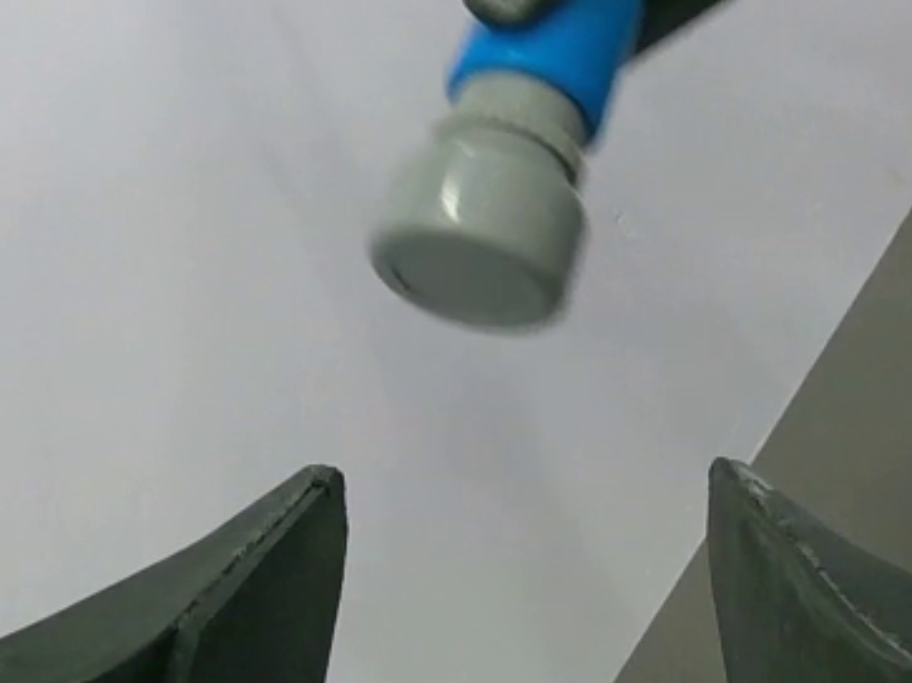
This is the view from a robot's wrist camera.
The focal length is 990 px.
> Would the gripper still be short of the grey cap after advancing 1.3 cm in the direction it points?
Yes
